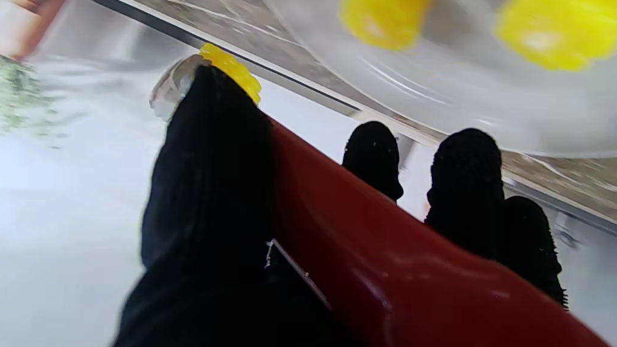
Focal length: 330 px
Along the viewing direction, how far away is the point at (590, 48) in inches?
Answer: 4.7
What's the camera's distance to the point at (263, 73) in inches?
Answer: 19.9
What's the straight distance from the point at (72, 182) over to the point at (14, 38) in inches?
Answer: 10.5
How far would I have to move to get from the point at (590, 48) to the point at (295, 113) in a straight line in inches?
Answer: 16.6
Which one is closer to the lens, the point at (72, 182) or the point at (595, 54), in this image?
Answer: point at (595, 54)
Give me the range from the camera to the point at (295, 113). Measure in inches.
Answer: 20.5
Give me the depth of the point at (57, 299). Measure in inches.
Answer: 20.2
How far from the point at (263, 73) is the point at (595, 54) in inches?
Answer: 17.2
